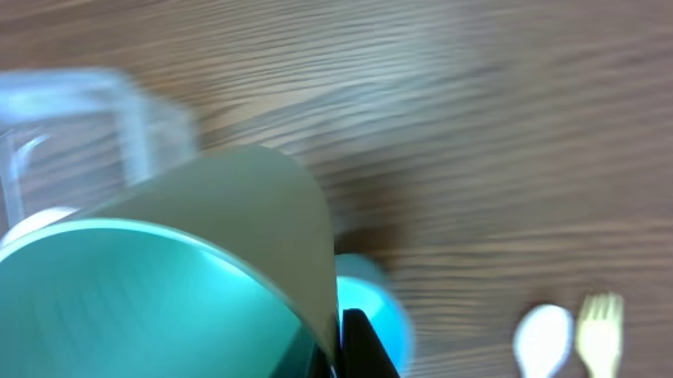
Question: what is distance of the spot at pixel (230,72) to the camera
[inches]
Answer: 11.7 in

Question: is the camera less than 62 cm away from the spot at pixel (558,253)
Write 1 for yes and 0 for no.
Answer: 1

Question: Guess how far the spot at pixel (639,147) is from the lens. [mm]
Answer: 275 mm

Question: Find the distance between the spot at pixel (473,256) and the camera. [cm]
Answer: 29.5 cm

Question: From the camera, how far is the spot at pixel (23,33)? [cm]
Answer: 31.0 cm

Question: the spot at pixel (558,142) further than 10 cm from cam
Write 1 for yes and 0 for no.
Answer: 1

